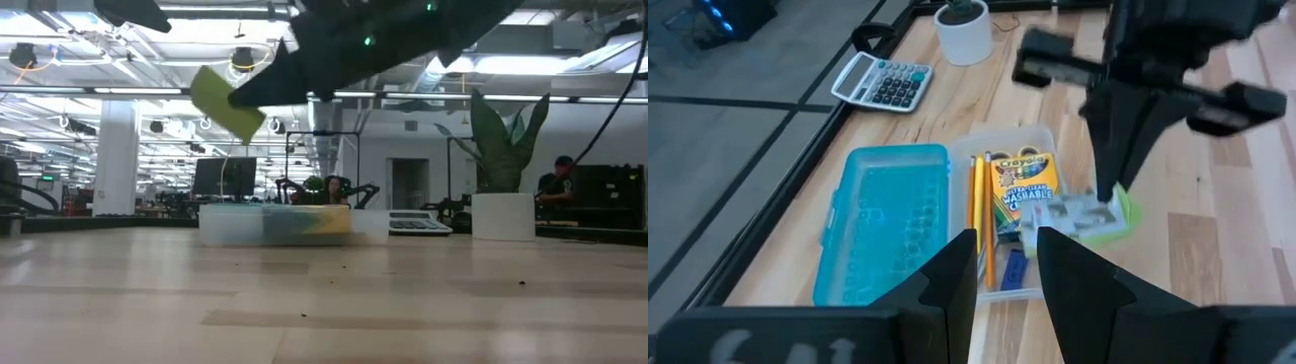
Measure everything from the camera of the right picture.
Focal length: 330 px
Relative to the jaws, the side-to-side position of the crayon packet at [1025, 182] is 45 mm to the right.
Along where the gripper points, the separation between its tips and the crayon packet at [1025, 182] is 253 mm.
